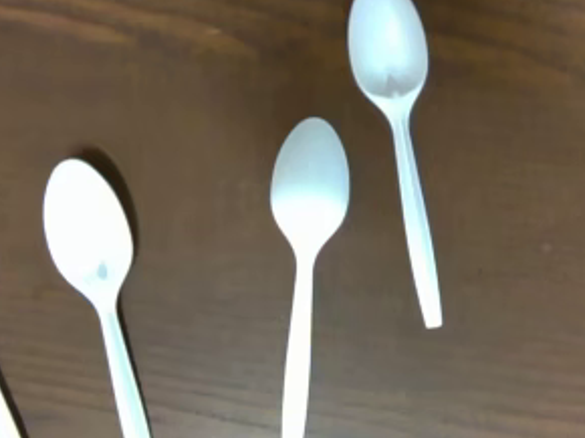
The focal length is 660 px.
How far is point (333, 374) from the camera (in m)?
0.317
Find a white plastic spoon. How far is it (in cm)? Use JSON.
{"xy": [313, 176], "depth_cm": 31.4}
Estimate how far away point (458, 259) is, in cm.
32.2
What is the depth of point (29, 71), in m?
0.312
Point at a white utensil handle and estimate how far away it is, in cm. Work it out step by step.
Pixel: (406, 166)
Edges: (402, 118), (432, 328)
Size in pixels = √((432 − 402)² + (328 − 118)²) = 212 px
Physical size ≈ 10.3 cm
Distance from the camera = focal length × physical size / size in pixels = 660 × 10.3 / 212 = 32.1 cm
